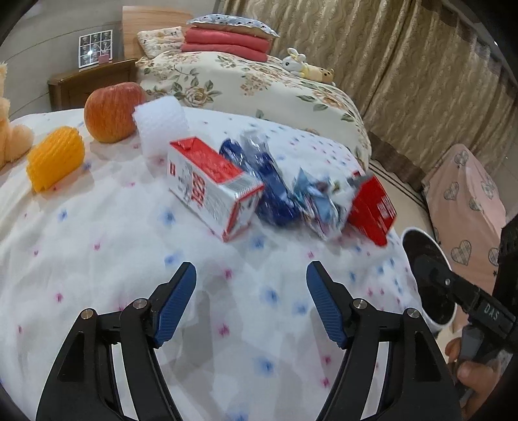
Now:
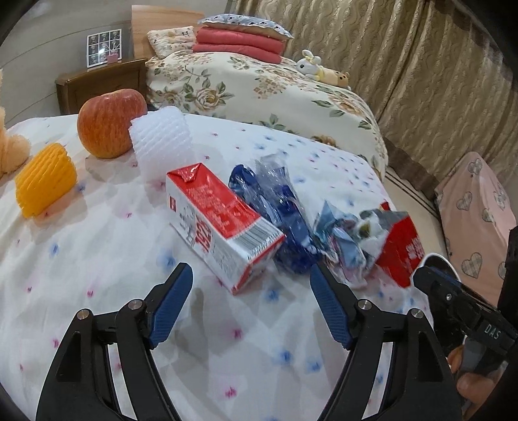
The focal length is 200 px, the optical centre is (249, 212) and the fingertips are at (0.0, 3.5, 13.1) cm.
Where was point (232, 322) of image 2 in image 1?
[223, 265]
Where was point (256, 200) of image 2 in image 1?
[241, 164]
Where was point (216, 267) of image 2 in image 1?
[208, 219]
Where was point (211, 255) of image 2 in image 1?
[205, 207]
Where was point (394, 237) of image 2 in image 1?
[364, 195]
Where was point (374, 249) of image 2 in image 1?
[344, 201]
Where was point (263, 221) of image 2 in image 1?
[247, 175]
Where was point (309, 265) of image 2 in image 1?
[288, 219]
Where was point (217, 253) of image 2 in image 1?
[210, 202]
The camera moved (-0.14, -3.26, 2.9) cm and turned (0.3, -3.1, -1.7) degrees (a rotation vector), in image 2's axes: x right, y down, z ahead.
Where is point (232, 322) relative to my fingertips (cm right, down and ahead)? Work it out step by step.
Match in image 1: (223, 265)
Lens distortion: too large to triangulate
Depth by eye: about 11.6 cm
Right of the camera: about -1.1 cm
Down from the camera: about 7.2 cm
From the fingertips = (right, down, depth) - fingertips = (-1.1, 7.2, 11.6) - (0.0, 3.5, 13.1) = (-1.1, 3.7, -1.5) cm
Would closing now pinch that exact spot? no
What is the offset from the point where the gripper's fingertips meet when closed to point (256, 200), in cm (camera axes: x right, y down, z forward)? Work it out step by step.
Match in image 1: (241, 164)
Lens distortion: small
Corrected for the turn = (241, 164) rotated by (-0.3, 3.1, 1.7) degrees = (253, 165)
Disparity in y = 165 - 200 = -35 px
Pixels from centre = 165 - 212 = -47 px
Depth = (focal length * move down - pixels from centre * move ahead) / disparity = (200 * (-3.26) - (-47) * 2.9) / (-35) = (-652 - (-136.3)) / (-35) = -515.7 / (-35) = 14.7 cm
Right of the camera = (x - centre x) * depth / focal length = (256 - 249) * 14.7 / 200 = 0.5 cm
Down from the camera = (y - centre y) * depth / focal length = (200 - 212) * 14.7 / 200 = -0.9 cm
From the fingertips = (right, down, depth) - fingertips = (0.5, -0.9, 14.7) - (0.0, 3.5, 13.1) = (0.5, -4.4, 1.6) cm
Would closing now pinch that exact spot? no
